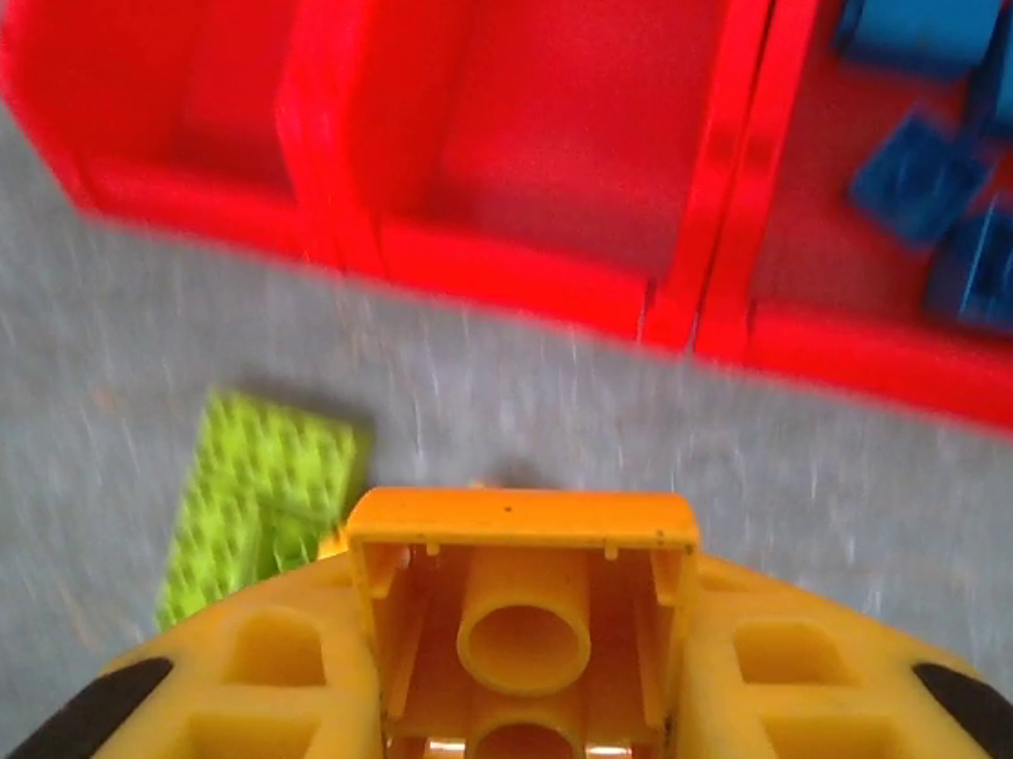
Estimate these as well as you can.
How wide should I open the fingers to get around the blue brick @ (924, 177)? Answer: ~32 millimeters
